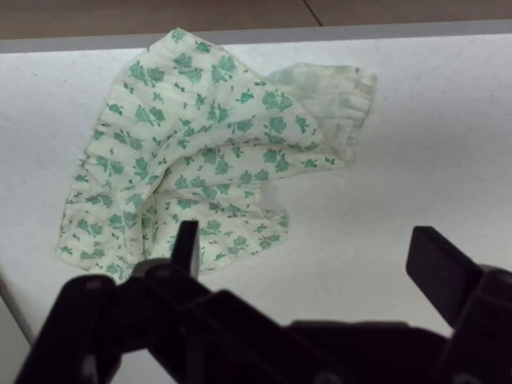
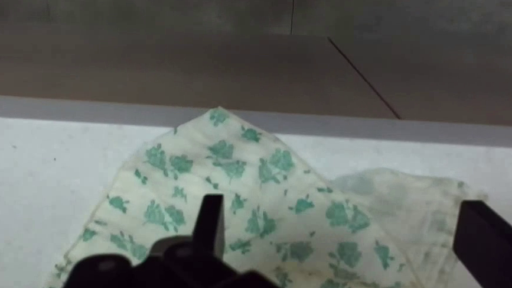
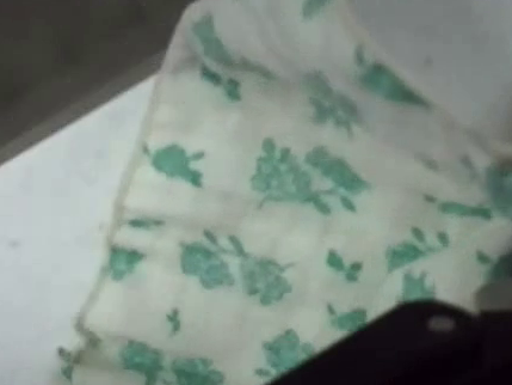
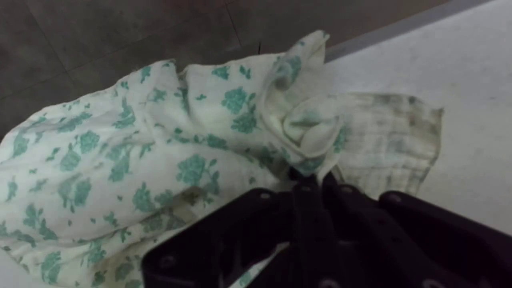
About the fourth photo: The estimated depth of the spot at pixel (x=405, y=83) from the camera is one hundred fifty-eight millimetres.
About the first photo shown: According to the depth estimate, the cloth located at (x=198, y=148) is three hundred forty millimetres from the camera.
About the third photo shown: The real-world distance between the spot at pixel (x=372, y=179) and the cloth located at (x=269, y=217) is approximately twenty-five millimetres.
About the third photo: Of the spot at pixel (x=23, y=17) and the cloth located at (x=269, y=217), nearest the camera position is the cloth located at (x=269, y=217).
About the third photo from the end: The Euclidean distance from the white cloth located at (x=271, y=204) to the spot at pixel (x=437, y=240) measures one hundred four millimetres.
